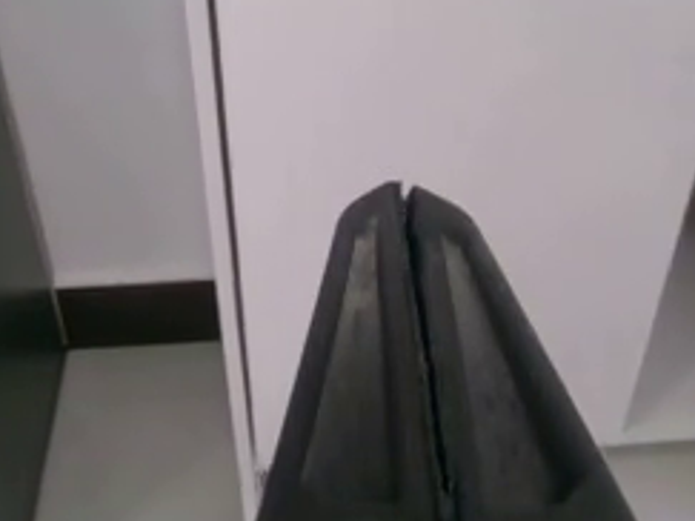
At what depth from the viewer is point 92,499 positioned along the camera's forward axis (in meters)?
0.740

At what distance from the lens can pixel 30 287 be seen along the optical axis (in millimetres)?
737

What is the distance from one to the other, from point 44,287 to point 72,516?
7.32 inches

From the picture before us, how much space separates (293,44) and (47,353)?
1.521 feet

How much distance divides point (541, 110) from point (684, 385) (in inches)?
11.35

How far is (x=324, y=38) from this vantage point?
1.358 feet

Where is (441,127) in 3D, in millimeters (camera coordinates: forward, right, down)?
(450, 44, -63)

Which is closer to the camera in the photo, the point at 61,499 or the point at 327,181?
the point at 327,181

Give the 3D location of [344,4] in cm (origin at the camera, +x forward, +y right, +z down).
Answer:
(40.4, -0.2, -10.9)

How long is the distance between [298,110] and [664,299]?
0.387 m

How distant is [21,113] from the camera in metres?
0.709

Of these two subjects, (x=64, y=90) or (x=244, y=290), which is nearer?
(x=244, y=290)

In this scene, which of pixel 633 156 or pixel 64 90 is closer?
pixel 633 156

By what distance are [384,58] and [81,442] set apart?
48.6 centimetres

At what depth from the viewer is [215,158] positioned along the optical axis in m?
0.443

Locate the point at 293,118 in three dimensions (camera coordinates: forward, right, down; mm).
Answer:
(438, -26, -65)

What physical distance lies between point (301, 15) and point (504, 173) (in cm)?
13.3

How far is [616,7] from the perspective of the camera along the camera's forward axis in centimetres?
42.2

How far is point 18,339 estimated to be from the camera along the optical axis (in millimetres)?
705

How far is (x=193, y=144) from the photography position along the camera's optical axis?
74.0cm

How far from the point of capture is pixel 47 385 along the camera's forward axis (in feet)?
2.546
